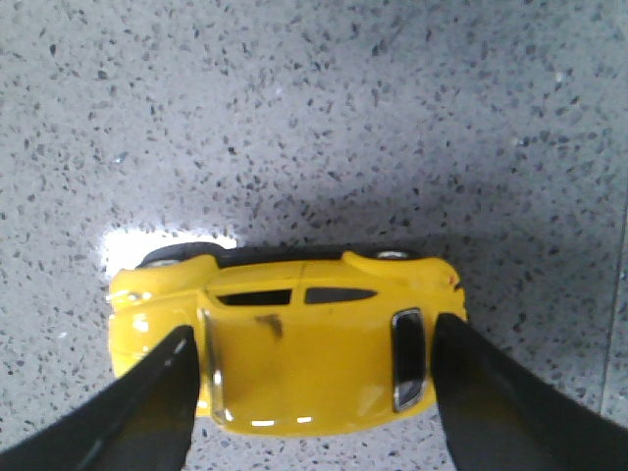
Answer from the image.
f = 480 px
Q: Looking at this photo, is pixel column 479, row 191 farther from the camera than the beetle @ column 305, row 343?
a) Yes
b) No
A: a)
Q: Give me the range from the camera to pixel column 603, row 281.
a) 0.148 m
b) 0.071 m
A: a)
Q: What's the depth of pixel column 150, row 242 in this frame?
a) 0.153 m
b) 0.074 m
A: a)
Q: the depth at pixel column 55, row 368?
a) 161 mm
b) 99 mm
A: a)
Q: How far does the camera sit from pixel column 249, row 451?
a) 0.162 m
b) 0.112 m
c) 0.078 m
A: a)
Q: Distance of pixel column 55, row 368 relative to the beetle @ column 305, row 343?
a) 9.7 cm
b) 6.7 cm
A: a)
